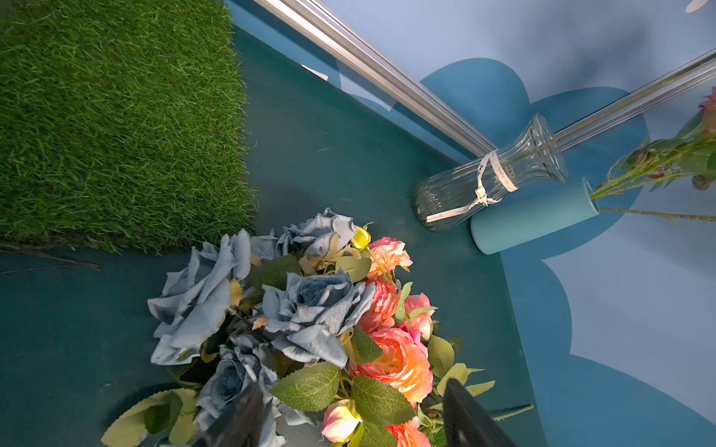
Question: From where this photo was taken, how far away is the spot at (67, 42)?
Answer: Its depth is about 206 mm.

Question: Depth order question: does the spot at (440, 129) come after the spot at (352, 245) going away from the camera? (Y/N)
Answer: Y

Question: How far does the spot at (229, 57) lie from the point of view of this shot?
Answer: Depth: 291 mm.

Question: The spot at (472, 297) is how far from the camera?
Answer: It's about 514 mm away.

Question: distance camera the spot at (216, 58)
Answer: It's about 281 mm away.

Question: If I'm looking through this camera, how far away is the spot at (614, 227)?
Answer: Roughly 536 mm.

